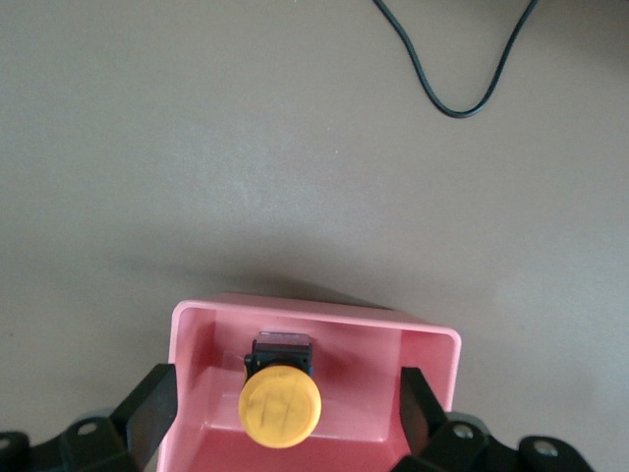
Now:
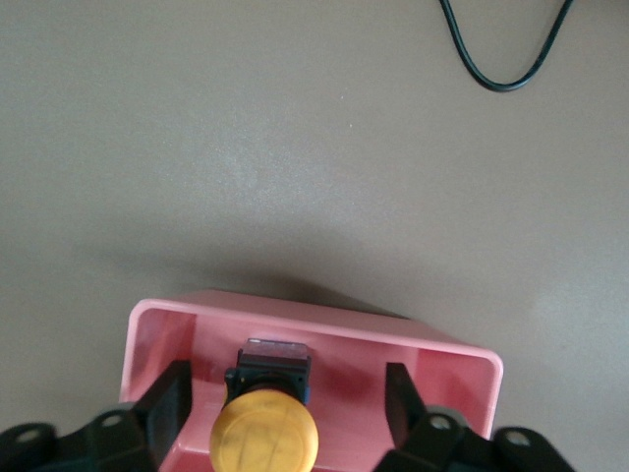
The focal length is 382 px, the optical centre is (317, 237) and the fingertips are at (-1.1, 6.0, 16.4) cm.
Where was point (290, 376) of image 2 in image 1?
[296, 358]
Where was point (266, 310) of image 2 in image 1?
[275, 305]
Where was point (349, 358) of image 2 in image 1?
[344, 343]
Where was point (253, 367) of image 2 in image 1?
[266, 352]
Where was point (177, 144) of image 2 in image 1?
[193, 173]
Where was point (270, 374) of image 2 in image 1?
[280, 356]
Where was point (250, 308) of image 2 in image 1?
[262, 304]
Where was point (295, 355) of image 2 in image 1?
[299, 343]
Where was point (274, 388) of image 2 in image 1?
[286, 365]
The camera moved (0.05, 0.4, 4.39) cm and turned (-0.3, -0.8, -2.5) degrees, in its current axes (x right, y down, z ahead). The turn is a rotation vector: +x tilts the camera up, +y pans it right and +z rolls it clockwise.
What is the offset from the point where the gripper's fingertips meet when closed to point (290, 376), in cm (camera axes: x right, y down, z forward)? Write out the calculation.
In image 1: (296, 358)
Lens distortion: small
Without the rotation = (296, 358) rotated by (0.3, 0.8, 2.5) degrees = (296, 355)
Shift in y = 355 - 376 = -21 px
Pixels from centre = 355 - 237 = 118 px
Depth = (focal length * move down - pixels from centre * move ahead) / shift = (382 * 0.4 - 118 * 4.39) / (-21) = (152.8 - 518.02) / (-21) = -365.22 / (-21) = 17.4 cm
Right of the camera = (x - centre x) * depth / focal length = (290 - 317) * 17.4 / 382 = -1.2 cm
Down from the camera = (y - centre y) * depth / focal length = (376 - 237) * 17.4 / 382 = 6.3 cm
Offset = (right, down, depth) - fingertips = (-1.2, 6.3, 17.4) - (-1.1, 6.0, 16.4) = (-0.1, 0.3, 1.0) cm
Between the fingers? maybe
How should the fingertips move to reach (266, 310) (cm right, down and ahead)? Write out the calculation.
In image 1: (275, 305)
Lens distortion: small
Without the rotation = (275, 305) rotated by (0.3, 0.8, 2.5) degrees = (278, 301)
Shift in x = 278 - 266 = 12 px
Pixels from centre = 278 - 317 = -39 px
Depth = (focal length * move right - pixels from centre * move ahead) / shift = (382 * 0.05 - (-39) * 4.39) / 12 = (19.1 - (-171.21)) / 12 = 190.31 / 12 = 15.9 cm
Right of the camera = (x - centre x) * depth / focal length = (266 - 317) * 15.9 / 382 = -2.1 cm
Down from the camera = (y - centre y) * depth / focal length = (310 - 237) * 15.9 / 382 = 3.0 cm
Offset = (right, down, depth) - fingertips = (-2.1, 3.0, 15.9) - (-1.1, 6.0, 16.4) = (-1.0, -3.0, -0.5) cm
Between the fingers? no
